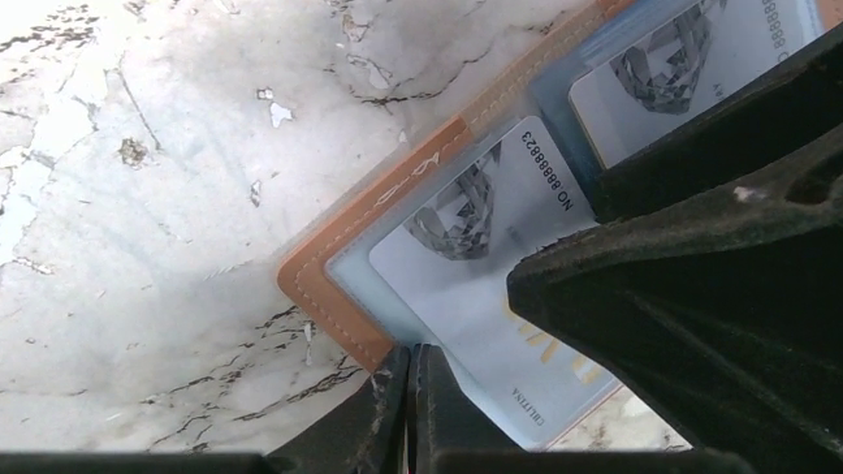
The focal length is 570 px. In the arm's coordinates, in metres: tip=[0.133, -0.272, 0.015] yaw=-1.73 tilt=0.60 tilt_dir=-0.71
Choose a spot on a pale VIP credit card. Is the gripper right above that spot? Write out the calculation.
Pale VIP credit card: pixel (746, 27)
Going straight down, the gripper lands at: (411, 350)
Offset right in the image ≈ 0.093 m
Offset up in the image ≈ 0.082 m
Image right, in the arm's axes = (cos(yaw), sin(yaw)) = (cos(-1.73), sin(-1.73)) = (-0.159, -0.987)
Image up, in the arm's axes = (-sin(yaw), cos(yaw)) = (0.987, -0.159)
Move = offset right × image right + offset up × image up = 0.093 × (-0.159, -0.987) + 0.082 × (0.987, -0.159) = (0.066, -0.105) m
New position = tip + move = (0.133, -0.272) + (0.066, -0.105) = (0.199, -0.377) m
Length of the move = √(0.066² + (-0.105)²) = 0.124 m
Lined up (within 0.02 m)? 0.124 ≥ 0.02, so no
